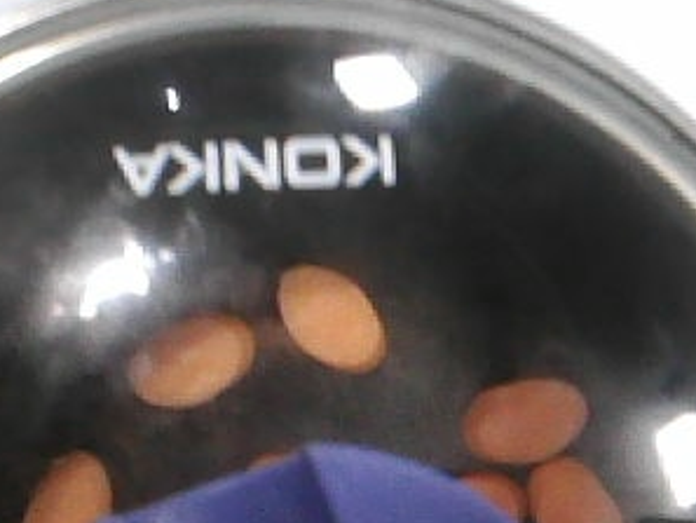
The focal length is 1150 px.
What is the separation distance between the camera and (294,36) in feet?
0.70

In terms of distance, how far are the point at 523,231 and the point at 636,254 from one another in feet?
0.07

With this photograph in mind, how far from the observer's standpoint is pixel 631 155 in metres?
0.22

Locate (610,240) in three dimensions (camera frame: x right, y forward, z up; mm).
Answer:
(51, 227, 4)

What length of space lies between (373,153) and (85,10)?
5.9 cm

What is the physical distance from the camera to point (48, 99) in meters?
0.21

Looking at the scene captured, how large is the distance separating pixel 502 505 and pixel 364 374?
0.132ft

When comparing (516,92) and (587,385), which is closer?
(516,92)

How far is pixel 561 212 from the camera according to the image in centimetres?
22.8

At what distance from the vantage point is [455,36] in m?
0.21

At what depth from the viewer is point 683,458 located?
23.2 cm

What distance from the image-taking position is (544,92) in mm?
220

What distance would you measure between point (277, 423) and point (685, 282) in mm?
86

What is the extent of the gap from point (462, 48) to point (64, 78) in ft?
0.24

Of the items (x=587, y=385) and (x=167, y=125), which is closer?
(x=167, y=125)

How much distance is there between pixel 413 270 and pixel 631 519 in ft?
0.22

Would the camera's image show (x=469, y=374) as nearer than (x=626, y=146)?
No

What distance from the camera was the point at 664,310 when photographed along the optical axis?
22.7cm

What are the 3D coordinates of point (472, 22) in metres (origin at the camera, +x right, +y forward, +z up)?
(0.022, 0.208, 0.042)

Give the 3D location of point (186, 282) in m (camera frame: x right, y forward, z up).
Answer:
(-0.032, 0.227, -0.004)

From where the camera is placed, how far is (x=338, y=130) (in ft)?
0.74
